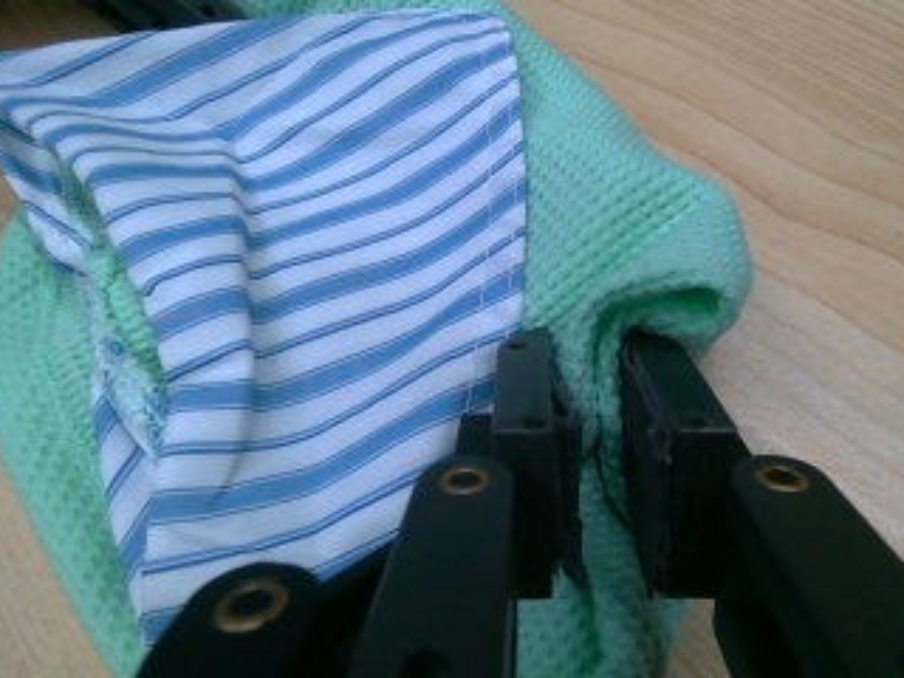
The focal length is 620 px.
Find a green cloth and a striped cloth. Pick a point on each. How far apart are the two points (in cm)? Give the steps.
Green cloth: pixel (637, 247), depth ≈ 9.4 cm
Striped cloth: pixel (286, 151), depth ≈ 12.1 cm
Gap across the image ≈ 6.9 cm
Depth gap = 12.1 - 9.4 = 2.7 cm
Straight-line distance = √(gap across the image² + depth gap²) = √(6.9² + 2.7²) = 7.4 cm
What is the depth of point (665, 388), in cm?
7.7
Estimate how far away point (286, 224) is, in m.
0.114
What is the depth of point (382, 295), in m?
0.104
